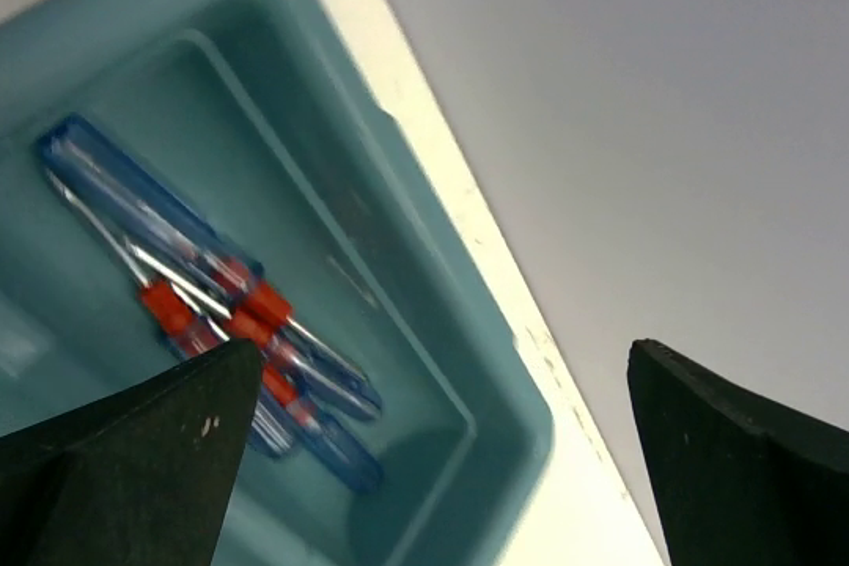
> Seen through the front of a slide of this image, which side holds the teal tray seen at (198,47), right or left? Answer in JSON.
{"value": "left"}
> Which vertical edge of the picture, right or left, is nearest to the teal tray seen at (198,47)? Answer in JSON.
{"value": "left"}
